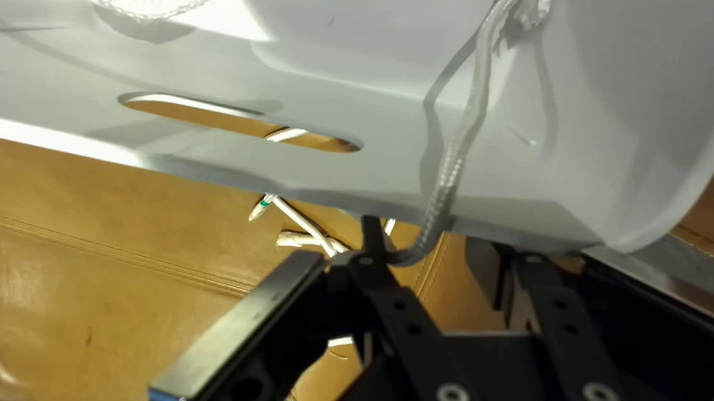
What's the distance between the spot at (236, 52) and the spot at (61, 172)? Measure in cm. Just the number.
=> 20
What's the distance between the spot at (681, 298) and the spot at (99, 294)? Measure in cm. Just the number.
=> 44
What's the distance between the spot at (208, 194) and the spot at (156, 197)? Measure in cm. Just the number.
=> 5
how far away is the spot at (208, 194) from the camera in this shot
Measure in cm. Just the number.
=> 34
I want to know how far the spot at (61, 172) is from the camera. Measure in cm. Just the number.
=> 34
